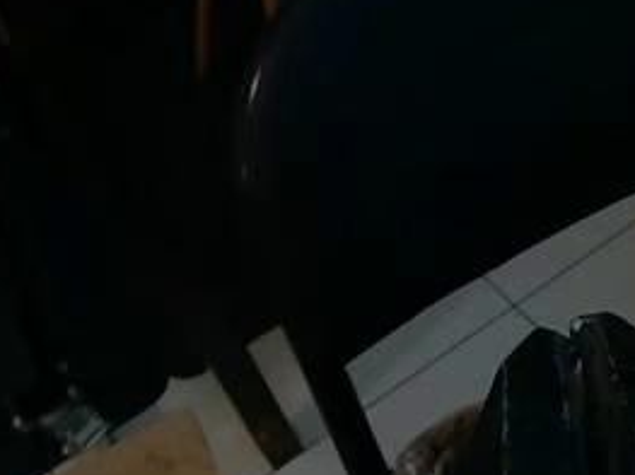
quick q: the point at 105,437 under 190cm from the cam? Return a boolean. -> true
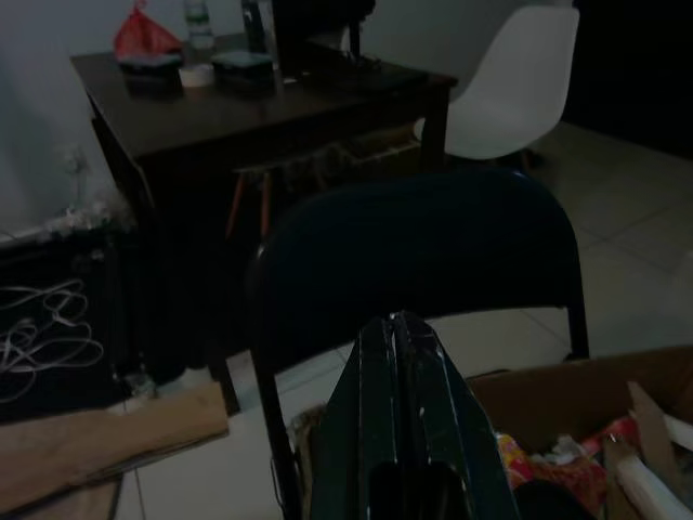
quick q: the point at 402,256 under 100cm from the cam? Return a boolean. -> true
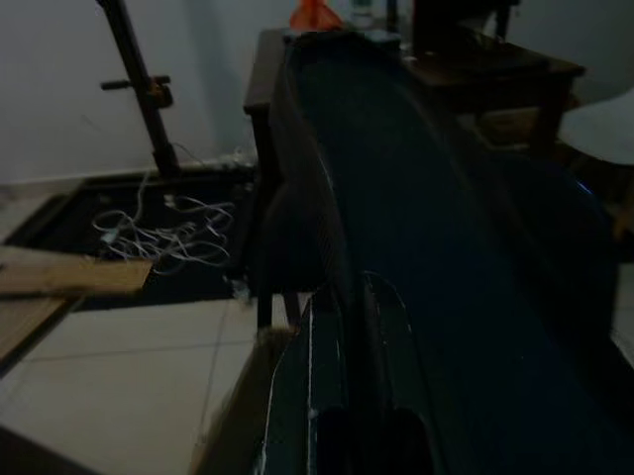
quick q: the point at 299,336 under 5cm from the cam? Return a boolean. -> false
